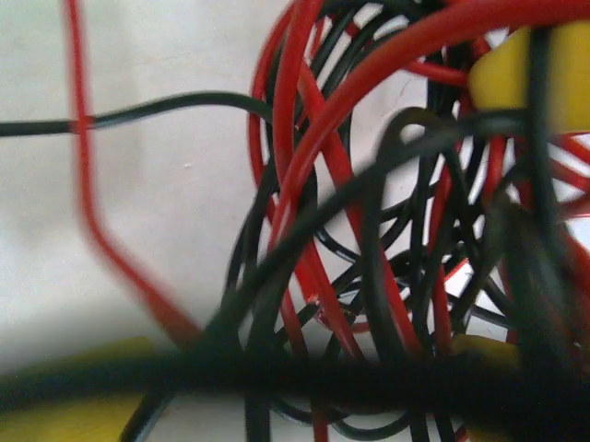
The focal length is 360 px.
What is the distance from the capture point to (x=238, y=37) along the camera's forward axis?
0.15 m

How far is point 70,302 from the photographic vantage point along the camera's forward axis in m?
0.10

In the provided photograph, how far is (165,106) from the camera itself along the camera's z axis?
13.0 cm

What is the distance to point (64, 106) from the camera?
11.6 centimetres

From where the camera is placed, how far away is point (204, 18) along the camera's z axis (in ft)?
0.48

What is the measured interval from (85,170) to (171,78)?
0.05 metres

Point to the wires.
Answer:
(277, 388)

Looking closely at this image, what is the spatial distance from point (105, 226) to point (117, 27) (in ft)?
0.24

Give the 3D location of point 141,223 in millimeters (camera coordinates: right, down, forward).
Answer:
(-50, 1, 117)

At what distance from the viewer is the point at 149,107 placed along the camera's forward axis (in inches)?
5.01

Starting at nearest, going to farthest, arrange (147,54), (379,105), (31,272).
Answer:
(31,272)
(147,54)
(379,105)

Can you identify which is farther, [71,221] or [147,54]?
[147,54]

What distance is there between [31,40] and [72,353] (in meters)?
0.10

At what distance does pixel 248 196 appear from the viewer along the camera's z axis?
13.6 cm

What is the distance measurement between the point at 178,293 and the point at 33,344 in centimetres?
4.0

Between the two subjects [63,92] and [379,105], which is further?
[379,105]

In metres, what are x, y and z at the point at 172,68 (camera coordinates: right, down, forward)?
(-0.046, -0.057, 0.136)

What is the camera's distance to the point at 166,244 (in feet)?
0.39
